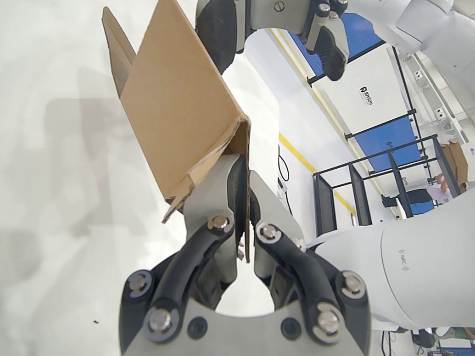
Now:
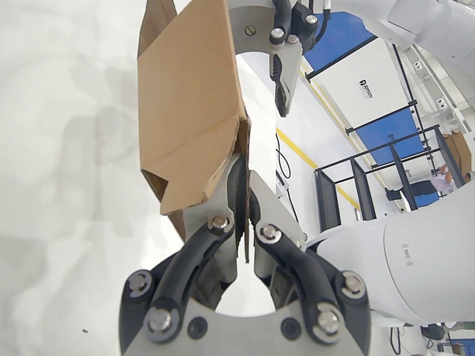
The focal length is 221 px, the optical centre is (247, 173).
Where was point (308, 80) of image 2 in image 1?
[310, 84]
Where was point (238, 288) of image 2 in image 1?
[238, 288]
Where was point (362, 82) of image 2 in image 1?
[363, 89]
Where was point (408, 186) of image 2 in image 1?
[405, 193]
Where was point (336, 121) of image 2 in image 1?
[335, 126]
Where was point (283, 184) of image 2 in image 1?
[281, 186]
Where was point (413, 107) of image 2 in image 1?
[412, 116]
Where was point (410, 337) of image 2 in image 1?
[400, 344]
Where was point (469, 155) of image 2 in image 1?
[466, 165]
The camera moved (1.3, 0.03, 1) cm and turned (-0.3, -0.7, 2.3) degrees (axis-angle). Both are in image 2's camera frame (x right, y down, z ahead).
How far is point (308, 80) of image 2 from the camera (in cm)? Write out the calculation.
In image 1: (310, 84)
Lens distortion: small
Without the rotation = (310, 84) rotated by (0.3, 0.7, -2.3) degrees = (309, 80)
Parallax in x = 309 - 308 = 1 px, too small to triangulate
Depth ≈ 330.3 cm
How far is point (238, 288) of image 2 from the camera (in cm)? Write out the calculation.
In image 1: (238, 288)
Lens distortion: small
Without the rotation = (238, 288) rotated by (0.3, 0.7, -2.3) degrees = (245, 287)
Parallax in x = 245 - 238 = 7 px, too small to triangulate
Depth ≈ 32.7 cm
